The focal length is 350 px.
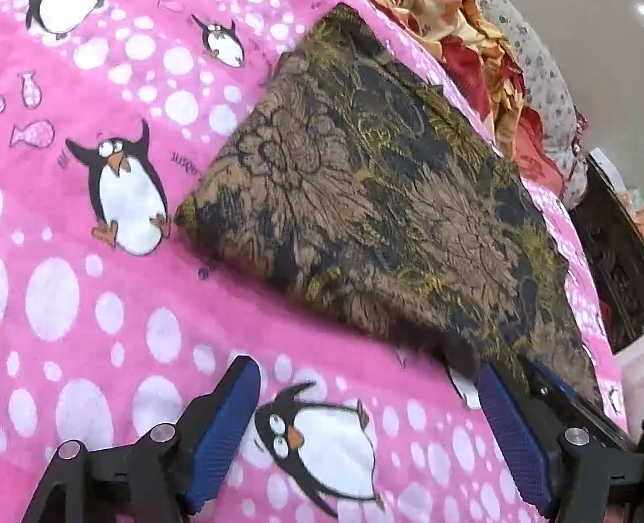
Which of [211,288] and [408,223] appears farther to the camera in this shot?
[408,223]

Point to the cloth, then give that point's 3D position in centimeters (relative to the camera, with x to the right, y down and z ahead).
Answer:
(385,201), at (3.7, -3.5, 20.3)

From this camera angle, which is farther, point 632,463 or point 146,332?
point 146,332

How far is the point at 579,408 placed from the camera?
6.36 inches

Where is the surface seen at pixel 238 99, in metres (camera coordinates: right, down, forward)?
(-0.049, -0.091, 0.182)

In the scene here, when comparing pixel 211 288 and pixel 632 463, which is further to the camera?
pixel 211 288

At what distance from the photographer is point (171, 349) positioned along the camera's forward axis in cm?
10.1

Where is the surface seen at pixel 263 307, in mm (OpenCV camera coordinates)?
(-23, 17, 133)

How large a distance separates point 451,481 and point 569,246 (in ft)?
1.921

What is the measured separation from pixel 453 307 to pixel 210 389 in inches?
5.32

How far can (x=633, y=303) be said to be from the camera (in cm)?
88.7

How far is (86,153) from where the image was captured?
10.6 centimetres

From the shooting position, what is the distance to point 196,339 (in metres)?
0.109

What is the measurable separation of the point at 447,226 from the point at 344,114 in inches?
4.11

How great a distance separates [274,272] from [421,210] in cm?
13.3

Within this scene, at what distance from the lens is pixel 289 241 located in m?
0.137

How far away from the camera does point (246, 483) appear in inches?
3.68

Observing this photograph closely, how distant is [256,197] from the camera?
0.134m
